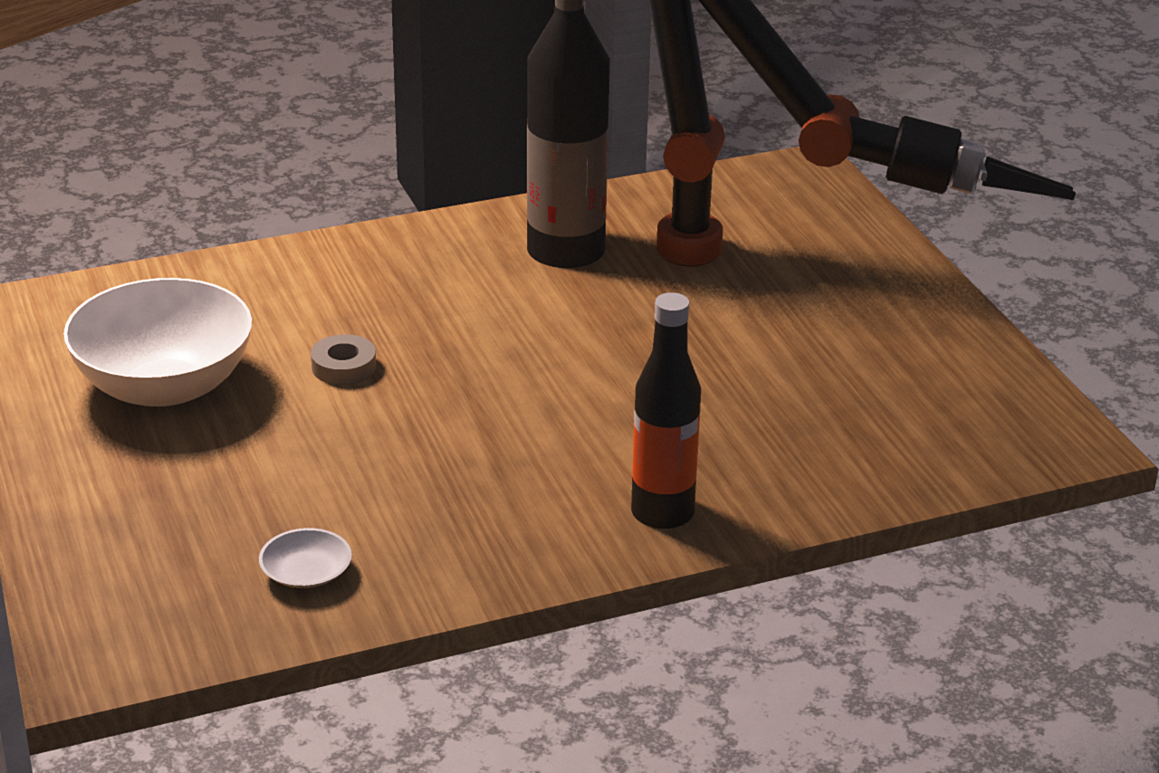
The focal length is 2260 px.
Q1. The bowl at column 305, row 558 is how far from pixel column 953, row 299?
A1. 0.81 meters.

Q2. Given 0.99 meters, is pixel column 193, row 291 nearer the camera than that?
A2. No.

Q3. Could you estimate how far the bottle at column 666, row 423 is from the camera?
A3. 2.04 meters.

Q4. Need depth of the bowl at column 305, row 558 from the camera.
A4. 2.05 meters.

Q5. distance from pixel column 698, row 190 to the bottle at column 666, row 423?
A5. 0.49 meters.

